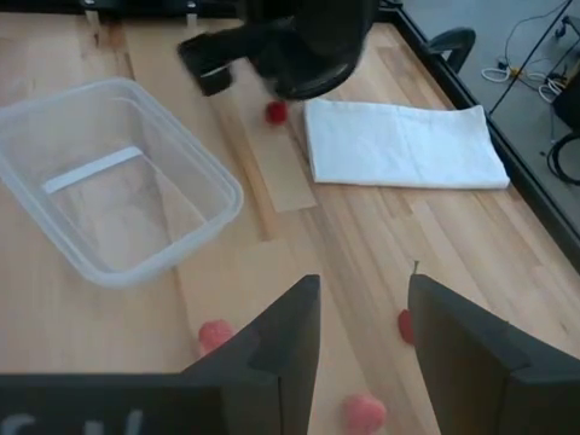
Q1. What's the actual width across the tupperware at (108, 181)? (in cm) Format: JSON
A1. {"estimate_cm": 12.7}

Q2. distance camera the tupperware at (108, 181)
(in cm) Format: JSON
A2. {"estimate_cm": 33.1}

